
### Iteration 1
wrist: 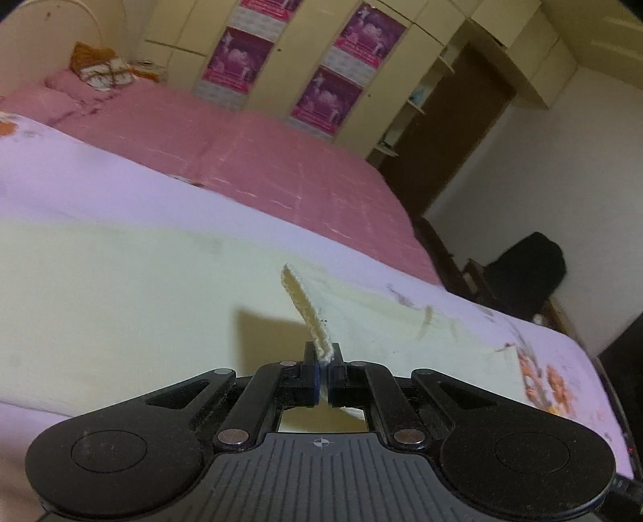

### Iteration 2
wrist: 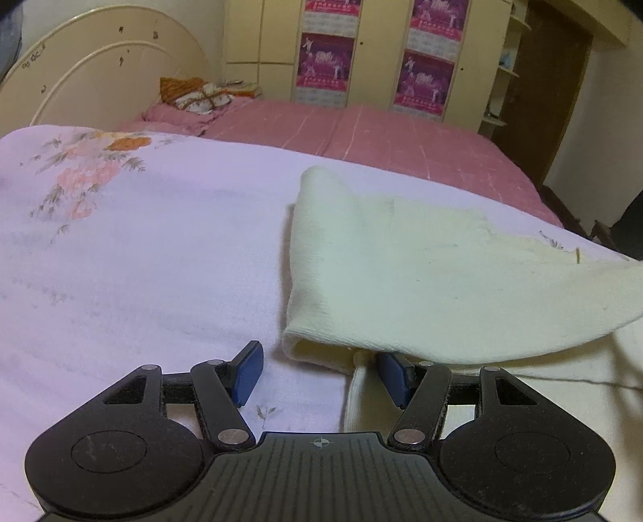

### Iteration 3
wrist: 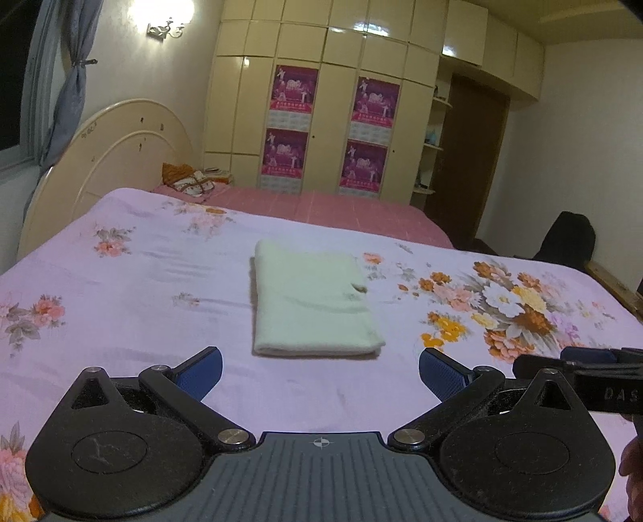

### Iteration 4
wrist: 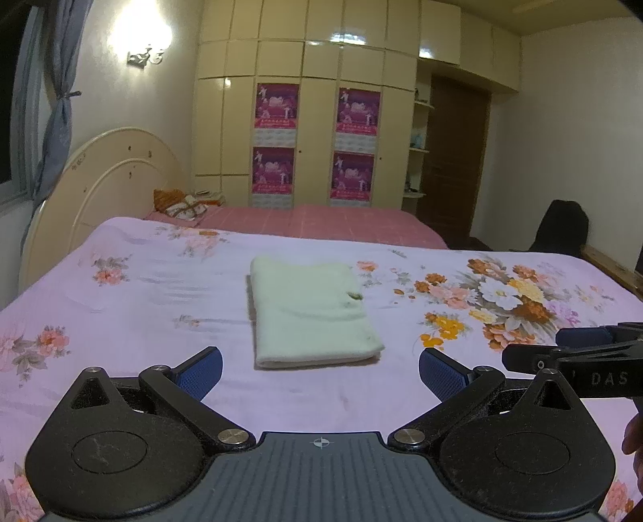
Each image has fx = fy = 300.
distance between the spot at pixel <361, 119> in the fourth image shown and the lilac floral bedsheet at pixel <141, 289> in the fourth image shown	2.50 m
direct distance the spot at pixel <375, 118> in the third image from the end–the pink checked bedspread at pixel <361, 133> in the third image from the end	0.30 m
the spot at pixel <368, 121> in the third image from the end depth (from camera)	1.25 m
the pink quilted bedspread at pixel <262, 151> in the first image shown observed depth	1.06 m
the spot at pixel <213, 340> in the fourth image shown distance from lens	0.42 m
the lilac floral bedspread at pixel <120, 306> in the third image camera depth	0.37 m
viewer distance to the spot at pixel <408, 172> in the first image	2.81 m
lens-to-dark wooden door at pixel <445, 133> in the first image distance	2.51 m
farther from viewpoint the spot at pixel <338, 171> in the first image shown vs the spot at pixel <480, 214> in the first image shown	the spot at pixel <480, 214> in the first image shown
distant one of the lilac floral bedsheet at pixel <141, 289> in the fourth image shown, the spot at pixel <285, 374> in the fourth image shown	the lilac floral bedsheet at pixel <141, 289> in the fourth image shown
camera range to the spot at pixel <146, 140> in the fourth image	1.42 m
